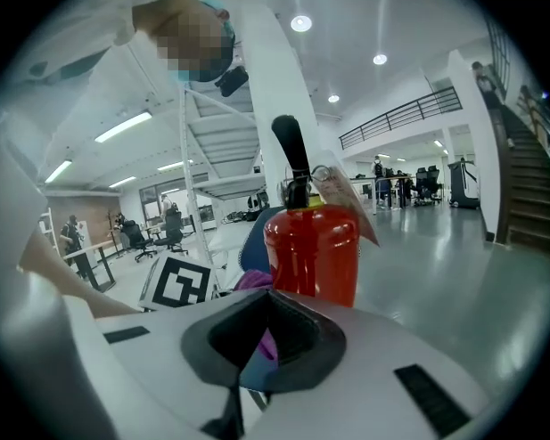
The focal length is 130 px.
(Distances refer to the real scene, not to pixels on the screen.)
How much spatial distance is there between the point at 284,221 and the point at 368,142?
645.9 centimetres

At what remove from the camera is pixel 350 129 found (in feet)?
16.01

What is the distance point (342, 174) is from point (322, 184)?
0.04m

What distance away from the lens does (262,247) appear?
0.52m

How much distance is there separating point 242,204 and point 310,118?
4.34 meters

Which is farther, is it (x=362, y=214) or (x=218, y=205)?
(x=218, y=205)

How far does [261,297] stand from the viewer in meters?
0.09

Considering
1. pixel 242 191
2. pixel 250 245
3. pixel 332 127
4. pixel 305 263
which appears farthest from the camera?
pixel 332 127

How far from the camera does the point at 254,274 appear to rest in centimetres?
24.2

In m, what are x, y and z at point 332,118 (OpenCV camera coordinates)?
(2.668, -4.709, 5.217)

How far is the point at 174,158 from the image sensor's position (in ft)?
11.12

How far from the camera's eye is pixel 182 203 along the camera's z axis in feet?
12.89

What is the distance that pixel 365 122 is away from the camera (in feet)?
13.64

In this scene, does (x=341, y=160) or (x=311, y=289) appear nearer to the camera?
(x=311, y=289)

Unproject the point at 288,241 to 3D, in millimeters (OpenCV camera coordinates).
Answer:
(15, 24, 145)

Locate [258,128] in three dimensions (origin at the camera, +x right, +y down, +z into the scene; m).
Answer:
(-0.086, -0.510, 0.670)

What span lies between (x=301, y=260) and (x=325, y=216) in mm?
54

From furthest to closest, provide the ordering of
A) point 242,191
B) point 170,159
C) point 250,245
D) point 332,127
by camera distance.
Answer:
point 332,127 → point 170,159 → point 242,191 → point 250,245

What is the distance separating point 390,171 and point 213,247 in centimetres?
395.2

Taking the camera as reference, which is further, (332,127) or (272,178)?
(332,127)

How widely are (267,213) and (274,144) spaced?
0.31 meters

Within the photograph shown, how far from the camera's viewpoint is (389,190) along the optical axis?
108.37 inches

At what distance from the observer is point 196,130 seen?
2.473 ft
